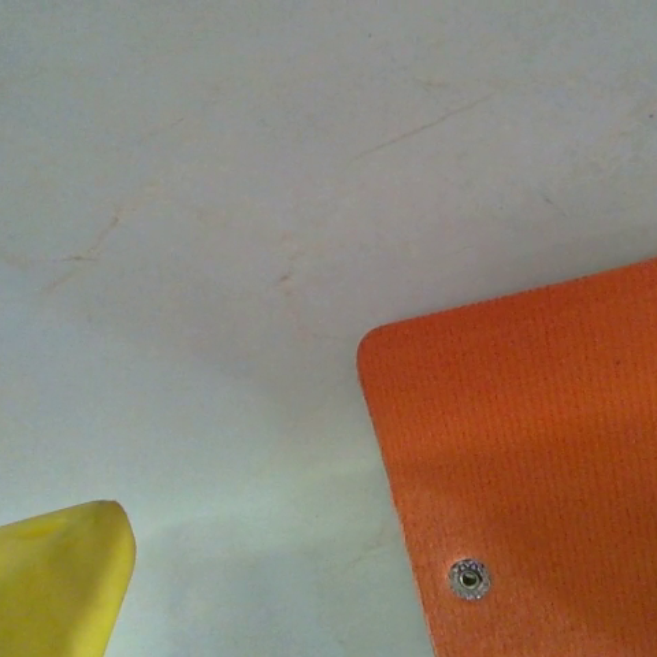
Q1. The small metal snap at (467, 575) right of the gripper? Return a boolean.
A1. True

